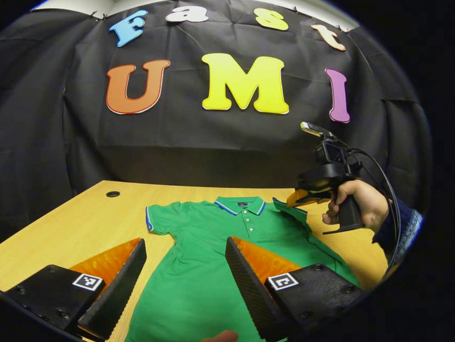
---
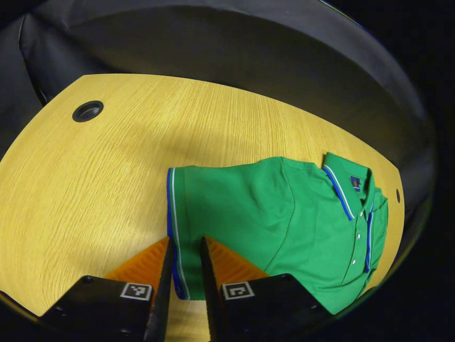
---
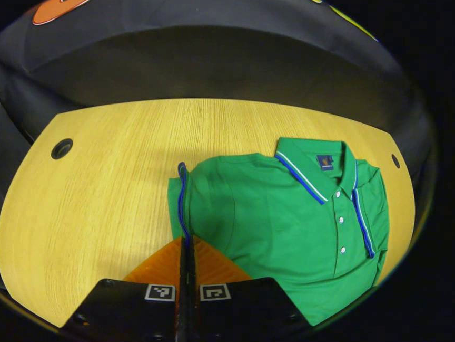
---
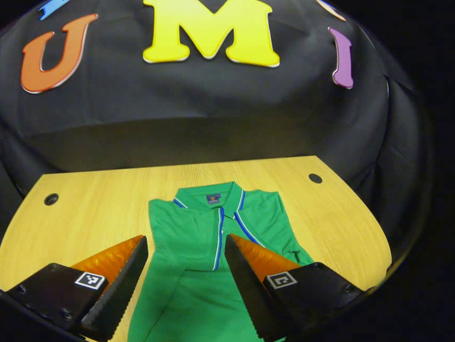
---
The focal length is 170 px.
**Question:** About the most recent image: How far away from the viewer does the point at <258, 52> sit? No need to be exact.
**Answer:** Around 318mm

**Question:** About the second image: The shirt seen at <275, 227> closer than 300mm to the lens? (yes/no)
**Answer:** Yes

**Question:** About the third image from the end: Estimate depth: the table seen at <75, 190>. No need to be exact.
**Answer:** Around 114mm

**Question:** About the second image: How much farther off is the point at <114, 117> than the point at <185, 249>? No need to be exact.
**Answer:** Around 45mm

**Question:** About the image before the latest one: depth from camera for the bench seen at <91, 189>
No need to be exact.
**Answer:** Around 154mm

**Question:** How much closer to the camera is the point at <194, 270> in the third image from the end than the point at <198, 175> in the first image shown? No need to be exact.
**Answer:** 537mm

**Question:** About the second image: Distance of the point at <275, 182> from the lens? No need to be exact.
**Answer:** Around 180mm

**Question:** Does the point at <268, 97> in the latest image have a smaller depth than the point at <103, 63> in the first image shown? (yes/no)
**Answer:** Yes

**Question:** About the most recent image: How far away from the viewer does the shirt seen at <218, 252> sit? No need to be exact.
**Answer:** Around 264mm

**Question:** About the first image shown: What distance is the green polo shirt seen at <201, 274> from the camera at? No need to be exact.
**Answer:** Around 237mm

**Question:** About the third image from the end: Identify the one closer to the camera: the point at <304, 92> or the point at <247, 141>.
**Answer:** The point at <247, 141>

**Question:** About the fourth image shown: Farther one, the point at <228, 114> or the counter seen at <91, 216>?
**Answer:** The point at <228, 114>

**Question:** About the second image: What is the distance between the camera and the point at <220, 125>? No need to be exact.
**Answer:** Around 201mm

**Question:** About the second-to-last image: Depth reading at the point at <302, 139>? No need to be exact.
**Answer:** Around 242mm

